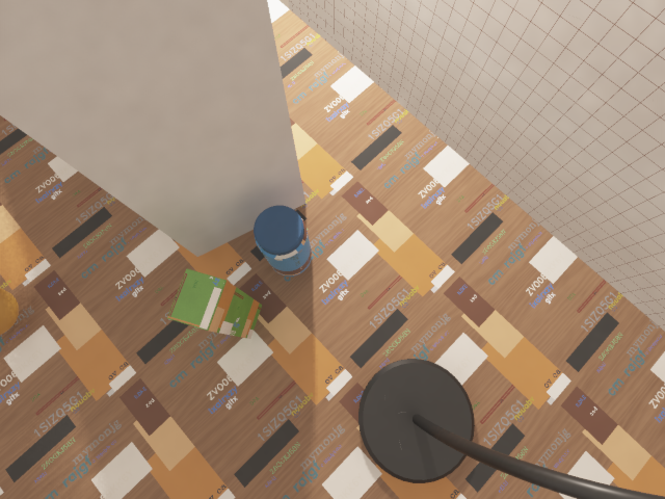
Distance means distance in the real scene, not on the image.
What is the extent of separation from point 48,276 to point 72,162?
348mm

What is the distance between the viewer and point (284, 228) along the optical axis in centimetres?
43.1

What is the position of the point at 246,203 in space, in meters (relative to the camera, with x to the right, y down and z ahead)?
(-0.104, -0.056, 0.479)

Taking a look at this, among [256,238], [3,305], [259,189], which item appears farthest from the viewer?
[3,305]

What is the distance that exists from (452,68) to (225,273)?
1.734ft

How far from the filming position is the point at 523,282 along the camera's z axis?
541 millimetres

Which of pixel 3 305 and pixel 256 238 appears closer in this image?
pixel 256 238

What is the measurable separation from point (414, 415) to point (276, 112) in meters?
0.379

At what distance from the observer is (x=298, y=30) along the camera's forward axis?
652 mm

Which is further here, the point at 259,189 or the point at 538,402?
the point at 538,402

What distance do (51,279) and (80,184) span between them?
0.469 ft

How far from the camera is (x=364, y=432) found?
0.476 m

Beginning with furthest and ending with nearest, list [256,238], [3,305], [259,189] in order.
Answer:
[3,305], [259,189], [256,238]

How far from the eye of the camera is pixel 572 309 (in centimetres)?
53.1

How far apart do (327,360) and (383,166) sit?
290 mm

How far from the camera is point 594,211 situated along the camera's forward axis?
68.3 centimetres

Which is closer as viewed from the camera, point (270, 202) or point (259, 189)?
point (259, 189)

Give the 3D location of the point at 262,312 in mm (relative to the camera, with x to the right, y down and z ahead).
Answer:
(-95, 85, 532)

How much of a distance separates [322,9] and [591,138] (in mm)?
614

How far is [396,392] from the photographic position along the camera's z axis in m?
0.488

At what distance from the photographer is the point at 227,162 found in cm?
38.1

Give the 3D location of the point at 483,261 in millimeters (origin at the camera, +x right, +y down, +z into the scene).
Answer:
(211, 17, 549)

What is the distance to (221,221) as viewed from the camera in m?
0.491
